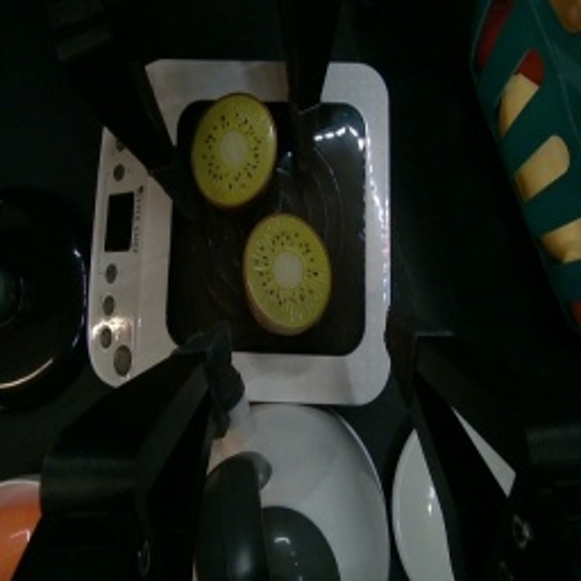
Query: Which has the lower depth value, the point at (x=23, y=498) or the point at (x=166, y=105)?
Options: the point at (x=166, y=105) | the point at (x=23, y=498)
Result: the point at (x=23, y=498)
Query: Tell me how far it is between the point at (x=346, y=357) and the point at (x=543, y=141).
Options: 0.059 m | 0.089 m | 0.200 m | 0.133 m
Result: 0.133 m
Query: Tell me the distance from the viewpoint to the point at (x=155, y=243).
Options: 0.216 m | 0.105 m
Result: 0.216 m
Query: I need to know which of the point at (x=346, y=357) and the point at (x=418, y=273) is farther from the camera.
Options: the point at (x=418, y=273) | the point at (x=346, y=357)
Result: the point at (x=418, y=273)
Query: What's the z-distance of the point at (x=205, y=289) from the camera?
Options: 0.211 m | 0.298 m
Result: 0.211 m
